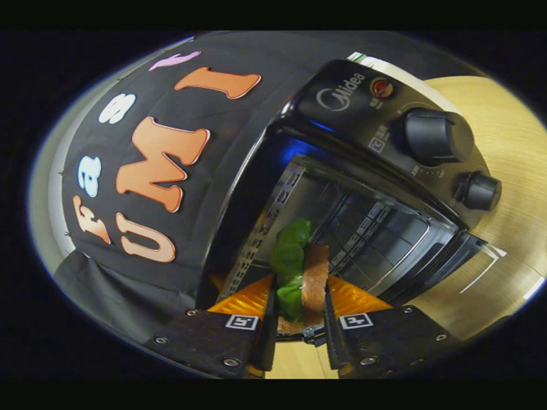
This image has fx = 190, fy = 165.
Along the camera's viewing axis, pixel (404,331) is 4 cm out.
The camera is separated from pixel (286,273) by 11 cm.
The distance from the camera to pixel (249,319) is 7 cm.
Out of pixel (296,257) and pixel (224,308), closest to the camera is pixel (224,308).
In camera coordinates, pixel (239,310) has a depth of 8 cm.
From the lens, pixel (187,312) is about 7 cm away.
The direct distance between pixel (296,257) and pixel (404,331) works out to 8 cm.
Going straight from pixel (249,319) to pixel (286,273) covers 5 cm.
